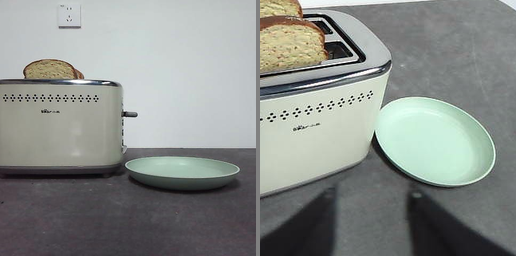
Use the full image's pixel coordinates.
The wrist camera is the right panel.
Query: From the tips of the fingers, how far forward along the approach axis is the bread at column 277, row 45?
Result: 26.2 cm in the pointing direction.
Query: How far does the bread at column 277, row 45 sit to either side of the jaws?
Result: Looks like 9.6 cm to the left.
